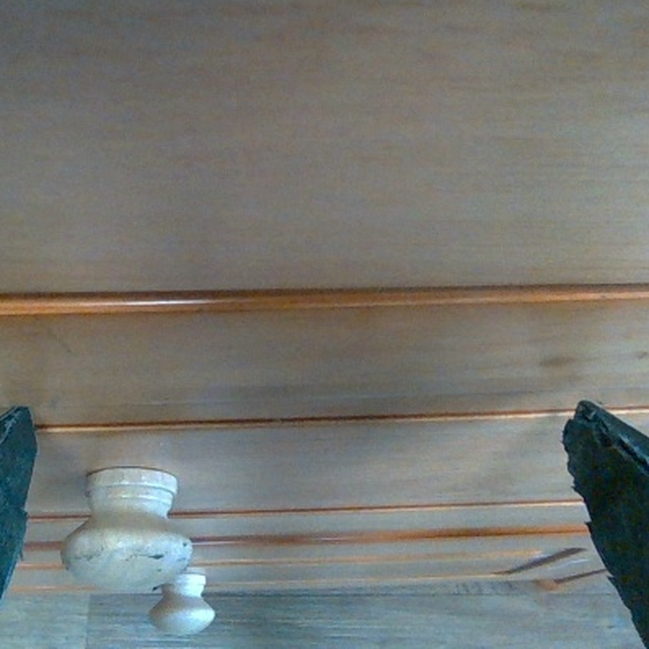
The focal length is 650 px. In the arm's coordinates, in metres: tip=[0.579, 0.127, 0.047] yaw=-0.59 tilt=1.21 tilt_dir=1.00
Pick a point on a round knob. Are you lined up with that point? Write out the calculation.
Round knob: at (129, 525)
Spot straight below the gripper: (288, 410)
Gap right in the image ≈ -0.027 m
Gap up in the image ≈ -0.010 m
Image right, in the arm's axes = (cos(yaw), sin(yaw)) = (cos(-0.59), sin(-0.59)) = (0.831, -0.556)
Image up, in the arm's axes = (-sin(yaw), cos(yaw)) = (0.556, 0.831)
Move = gap right * image right + gap up * image up = -0.027 * (0.831, -0.556) + (-0.010) * (0.556, 0.831) = (-0.028, 0.007) m
Target = tip + move = (0.579, 0.127) + (-0.028, 0.007) = (0.551, 0.134) m
Length of the move = sqrt((-0.028)^2 + 0.007^2) = 0.029 m
Lined up (within 0.02 m)? 0.029 >= 0.02, so no
